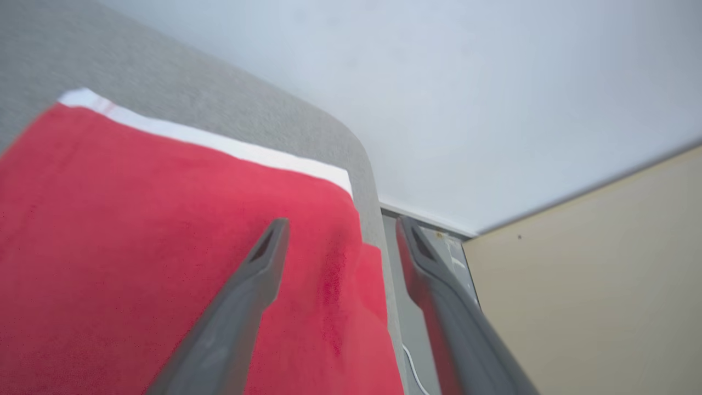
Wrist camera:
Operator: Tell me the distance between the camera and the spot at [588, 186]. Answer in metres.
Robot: 0.802
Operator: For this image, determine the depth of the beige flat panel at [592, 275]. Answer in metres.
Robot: 0.748
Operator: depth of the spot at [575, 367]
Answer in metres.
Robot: 0.727
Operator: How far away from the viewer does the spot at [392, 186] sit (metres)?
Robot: 0.709
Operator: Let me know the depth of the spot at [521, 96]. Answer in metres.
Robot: 0.503
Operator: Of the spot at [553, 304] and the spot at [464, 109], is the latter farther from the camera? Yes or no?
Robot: No
